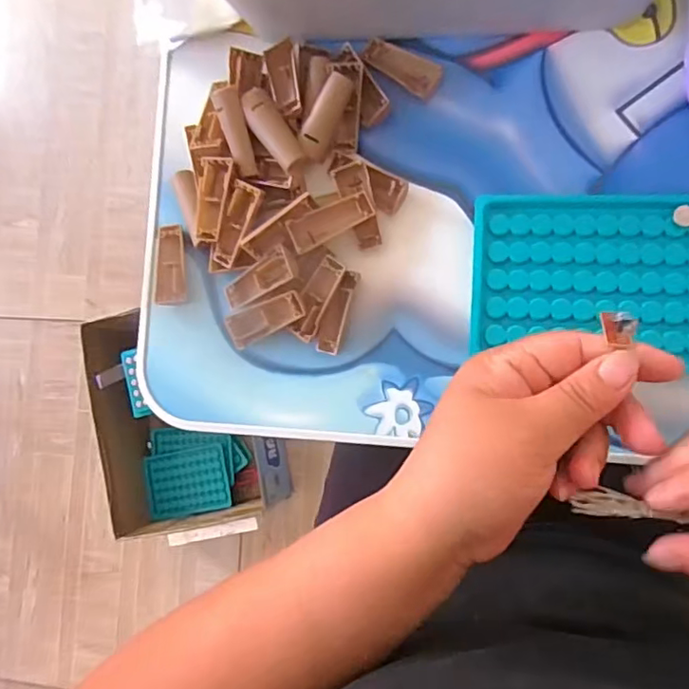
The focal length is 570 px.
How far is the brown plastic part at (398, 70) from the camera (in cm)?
33.8
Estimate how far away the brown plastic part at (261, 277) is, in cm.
33.7
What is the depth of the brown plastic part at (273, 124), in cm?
33.3
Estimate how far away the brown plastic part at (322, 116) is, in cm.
33.5
